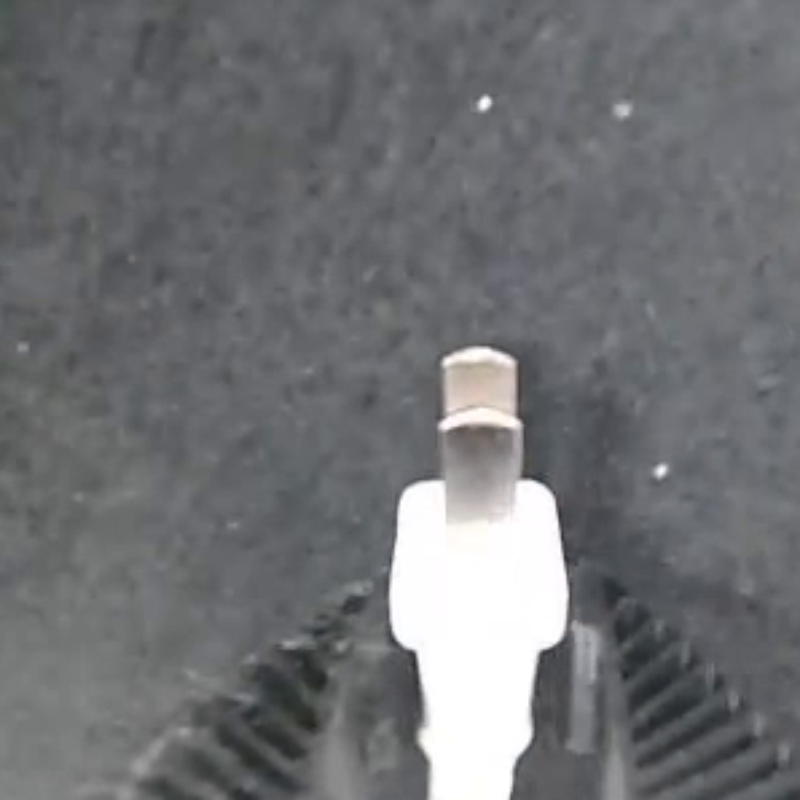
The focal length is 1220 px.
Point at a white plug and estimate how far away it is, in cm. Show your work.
Position in the image: (481, 570)
Opposite edges: (390, 617), (565, 617)
Size in pixels = 565 - 390 = 175 px
Actual size ≈ 1.6 cm
Depth = focal length * actual size / size in pixels = 1220 * 1.6 / 175 = 11.2 cm
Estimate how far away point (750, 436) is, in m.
0.114
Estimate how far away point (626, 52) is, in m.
0.099
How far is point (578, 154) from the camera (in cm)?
10.3
